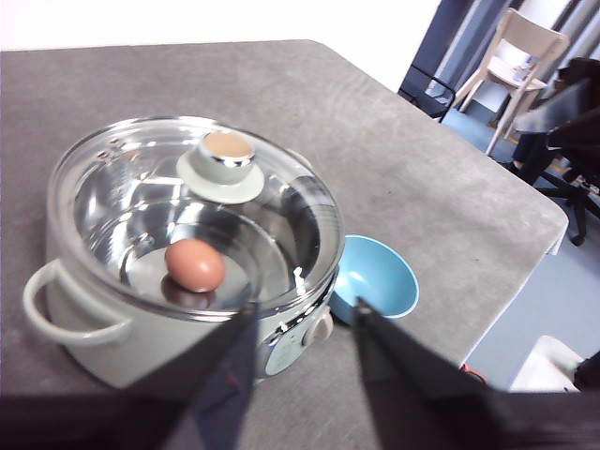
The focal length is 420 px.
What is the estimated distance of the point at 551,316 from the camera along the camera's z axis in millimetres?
1779

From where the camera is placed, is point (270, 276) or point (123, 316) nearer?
point (123, 316)

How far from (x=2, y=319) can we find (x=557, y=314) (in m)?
1.967

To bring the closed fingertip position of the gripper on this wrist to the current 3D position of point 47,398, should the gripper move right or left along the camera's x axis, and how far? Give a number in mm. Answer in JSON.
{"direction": "left", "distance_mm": 35}

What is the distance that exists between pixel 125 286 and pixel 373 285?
31.0 cm

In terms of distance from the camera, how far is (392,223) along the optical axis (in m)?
0.656

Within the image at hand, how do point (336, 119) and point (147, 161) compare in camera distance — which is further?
point (336, 119)

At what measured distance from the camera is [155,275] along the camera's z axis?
40.9 centimetres

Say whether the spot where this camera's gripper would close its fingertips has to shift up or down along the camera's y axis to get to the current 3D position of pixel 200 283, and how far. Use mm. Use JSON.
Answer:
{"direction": "down", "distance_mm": 24}

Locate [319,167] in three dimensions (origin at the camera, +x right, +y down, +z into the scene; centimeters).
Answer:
(2.0, -9.7, 70.2)

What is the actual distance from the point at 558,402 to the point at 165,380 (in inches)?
2.62

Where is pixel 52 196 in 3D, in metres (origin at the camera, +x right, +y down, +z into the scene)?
(-0.184, -0.021, 0.310)

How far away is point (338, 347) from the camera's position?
0.462 metres

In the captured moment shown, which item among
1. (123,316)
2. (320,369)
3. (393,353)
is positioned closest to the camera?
(393,353)

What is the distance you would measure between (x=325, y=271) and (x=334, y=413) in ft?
0.503

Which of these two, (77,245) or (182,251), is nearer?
(77,245)

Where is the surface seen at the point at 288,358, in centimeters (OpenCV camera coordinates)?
(-1.6, 11.1, 35.5)

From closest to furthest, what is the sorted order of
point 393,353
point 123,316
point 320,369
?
point 393,353 → point 123,316 → point 320,369

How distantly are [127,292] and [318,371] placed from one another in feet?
0.748

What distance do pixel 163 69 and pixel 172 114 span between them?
0.149 m

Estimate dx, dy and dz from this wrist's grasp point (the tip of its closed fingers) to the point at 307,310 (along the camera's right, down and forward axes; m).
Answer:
(0.000, 0.039, 0.196)

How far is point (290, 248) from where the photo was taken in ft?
1.473

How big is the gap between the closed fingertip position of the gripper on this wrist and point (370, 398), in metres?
0.033

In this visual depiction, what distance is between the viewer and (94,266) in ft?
0.928

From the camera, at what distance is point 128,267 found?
399 mm

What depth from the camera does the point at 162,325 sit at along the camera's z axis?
280mm

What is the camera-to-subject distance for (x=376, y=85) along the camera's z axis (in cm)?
103.9
